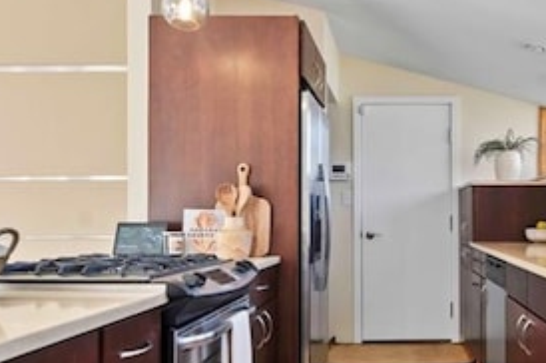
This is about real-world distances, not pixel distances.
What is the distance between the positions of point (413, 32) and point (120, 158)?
2.11m

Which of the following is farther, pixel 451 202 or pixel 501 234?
pixel 451 202

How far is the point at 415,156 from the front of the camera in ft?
16.6

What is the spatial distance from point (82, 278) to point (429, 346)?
379cm

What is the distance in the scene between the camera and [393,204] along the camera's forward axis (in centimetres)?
506

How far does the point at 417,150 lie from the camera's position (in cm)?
506

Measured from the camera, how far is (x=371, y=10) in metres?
3.96

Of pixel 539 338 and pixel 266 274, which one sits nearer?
pixel 539 338

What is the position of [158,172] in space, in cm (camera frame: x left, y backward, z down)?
(57, -330, -3)

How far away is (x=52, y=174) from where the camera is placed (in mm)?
3860

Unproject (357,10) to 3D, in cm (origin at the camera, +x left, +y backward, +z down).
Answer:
(-61, -407, -118)

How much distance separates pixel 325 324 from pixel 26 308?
2746mm

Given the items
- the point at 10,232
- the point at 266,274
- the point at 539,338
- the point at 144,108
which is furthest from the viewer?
the point at 144,108

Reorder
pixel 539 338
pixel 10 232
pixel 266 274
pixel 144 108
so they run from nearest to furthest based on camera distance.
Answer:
pixel 10 232 → pixel 539 338 → pixel 266 274 → pixel 144 108

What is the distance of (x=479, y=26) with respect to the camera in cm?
350

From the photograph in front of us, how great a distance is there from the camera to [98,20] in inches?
152

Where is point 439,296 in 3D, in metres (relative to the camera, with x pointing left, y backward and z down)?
(-1.49, -4.90, 1.03)

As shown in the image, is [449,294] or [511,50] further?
[449,294]

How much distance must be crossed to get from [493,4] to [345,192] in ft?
7.84

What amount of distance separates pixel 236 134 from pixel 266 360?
47.0 inches

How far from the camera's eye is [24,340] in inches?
39.6

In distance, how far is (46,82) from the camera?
12.9ft

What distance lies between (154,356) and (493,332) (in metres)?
2.20
